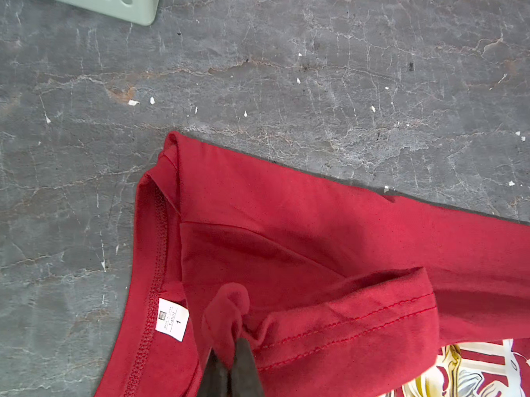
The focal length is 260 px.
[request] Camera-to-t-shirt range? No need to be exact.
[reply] 0.21 m.
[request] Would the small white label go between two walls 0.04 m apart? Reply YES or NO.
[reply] YES.
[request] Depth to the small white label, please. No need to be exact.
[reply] 0.17 m.
